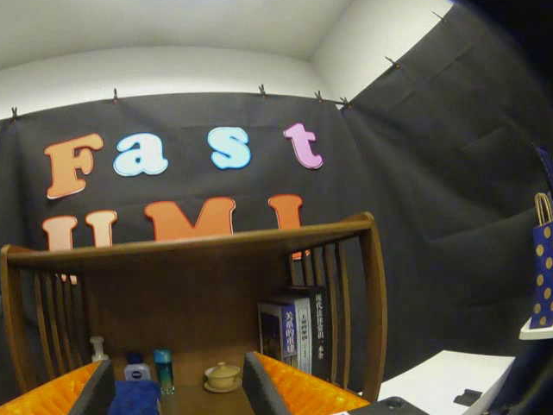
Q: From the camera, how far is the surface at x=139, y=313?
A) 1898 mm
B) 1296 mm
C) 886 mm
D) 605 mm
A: D)
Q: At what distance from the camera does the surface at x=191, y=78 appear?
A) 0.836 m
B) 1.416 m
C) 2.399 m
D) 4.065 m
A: C)
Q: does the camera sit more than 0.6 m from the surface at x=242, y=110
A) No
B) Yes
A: B)
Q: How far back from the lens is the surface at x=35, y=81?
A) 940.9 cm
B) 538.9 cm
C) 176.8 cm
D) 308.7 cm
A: C)
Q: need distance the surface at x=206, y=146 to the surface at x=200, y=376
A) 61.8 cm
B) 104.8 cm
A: B)
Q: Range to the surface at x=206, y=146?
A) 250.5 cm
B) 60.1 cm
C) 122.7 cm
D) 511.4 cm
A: C)
